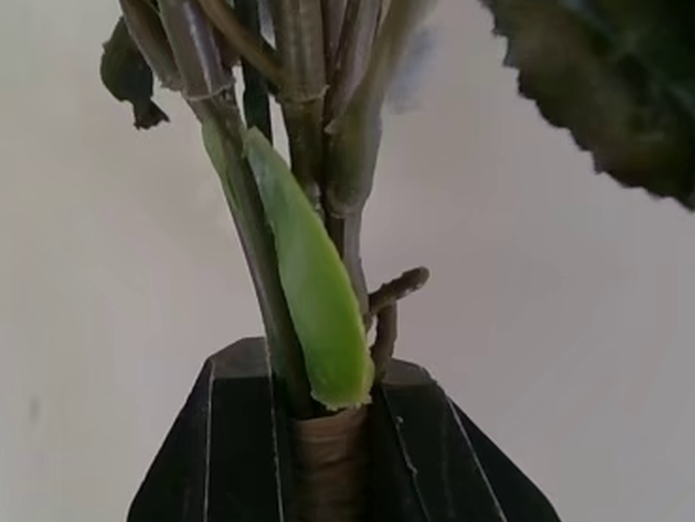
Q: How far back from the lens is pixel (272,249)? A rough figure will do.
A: approximately 8 centimeters
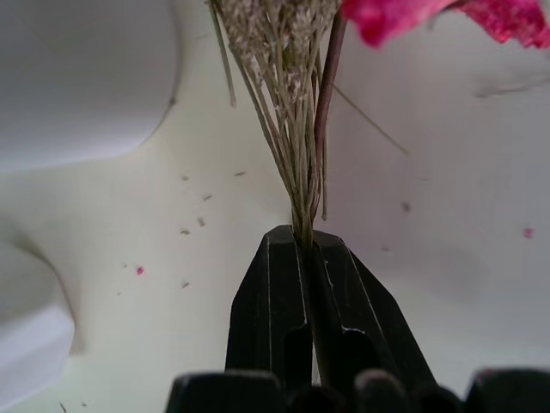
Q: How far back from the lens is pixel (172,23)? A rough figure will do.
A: approximately 11 centimeters
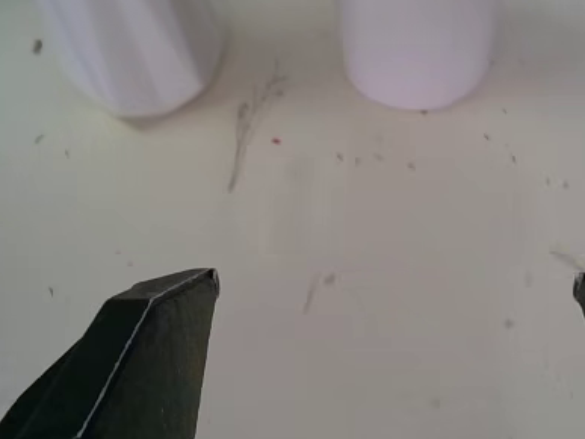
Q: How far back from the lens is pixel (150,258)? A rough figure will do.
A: approximately 26 centimeters
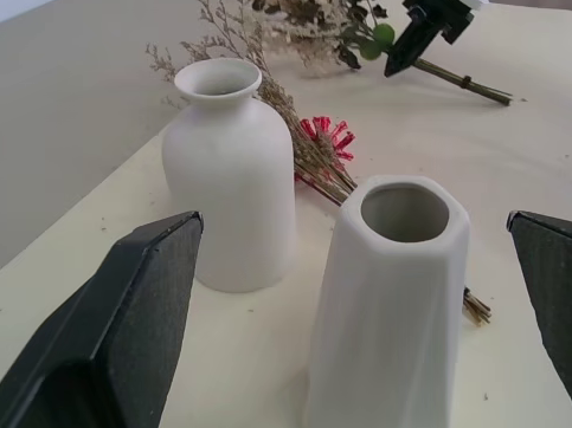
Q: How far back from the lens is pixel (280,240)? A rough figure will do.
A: approximately 29 centimeters
